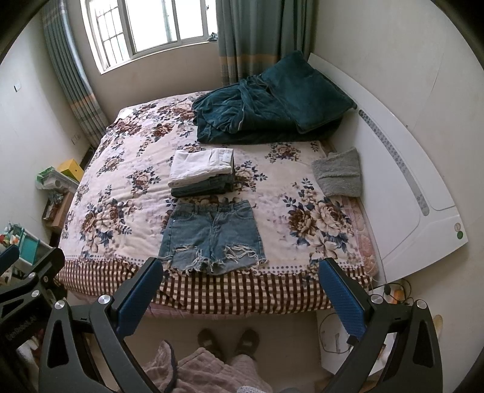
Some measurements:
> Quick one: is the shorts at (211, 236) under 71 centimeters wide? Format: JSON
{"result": true}
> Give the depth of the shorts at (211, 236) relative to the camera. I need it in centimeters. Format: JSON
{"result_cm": 84.8}
